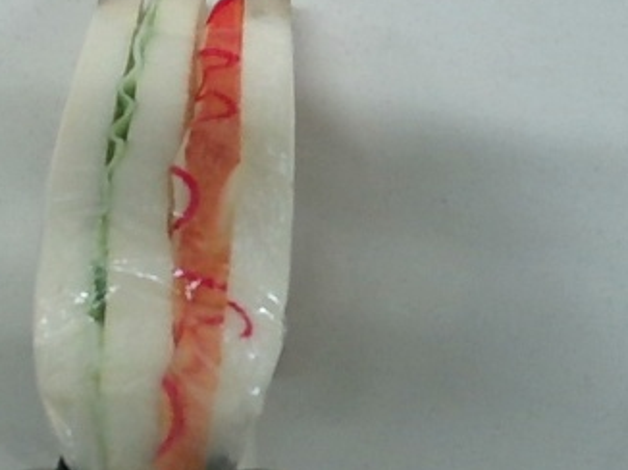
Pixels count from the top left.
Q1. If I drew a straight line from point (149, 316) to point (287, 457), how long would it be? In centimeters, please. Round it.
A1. About 14 cm.

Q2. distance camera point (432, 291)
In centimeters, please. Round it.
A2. Looks like 24 cm.

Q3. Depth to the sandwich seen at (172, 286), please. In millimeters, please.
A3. I'd estimate 124 mm.

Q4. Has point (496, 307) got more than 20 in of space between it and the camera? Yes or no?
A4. no

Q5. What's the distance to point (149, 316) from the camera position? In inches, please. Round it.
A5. It's 5 in away.

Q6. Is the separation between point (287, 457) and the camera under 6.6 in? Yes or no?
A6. no

